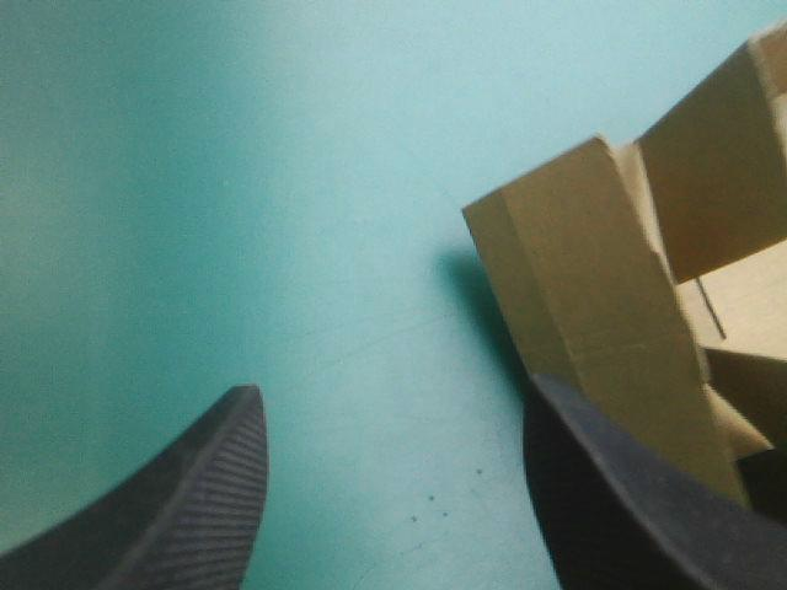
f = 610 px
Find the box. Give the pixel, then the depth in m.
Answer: (578, 269), 0.285 m
